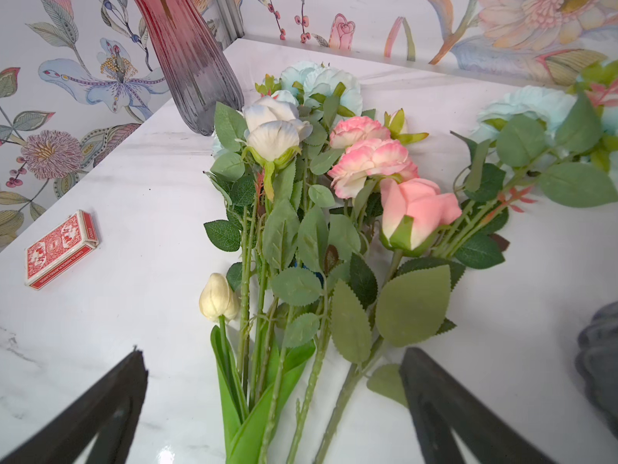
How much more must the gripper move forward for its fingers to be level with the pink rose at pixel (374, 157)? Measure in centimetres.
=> Around 15.9 cm
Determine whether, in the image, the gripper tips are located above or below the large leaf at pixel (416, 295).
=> Below
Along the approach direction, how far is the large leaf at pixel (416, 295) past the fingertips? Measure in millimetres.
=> Around 92 mm
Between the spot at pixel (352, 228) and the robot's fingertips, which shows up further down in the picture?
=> The robot's fingertips
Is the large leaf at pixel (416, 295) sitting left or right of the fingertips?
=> Right
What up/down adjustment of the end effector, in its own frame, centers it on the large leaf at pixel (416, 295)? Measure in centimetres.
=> 4.7 cm down
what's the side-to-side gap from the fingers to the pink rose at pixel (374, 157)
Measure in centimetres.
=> 8.6 cm right
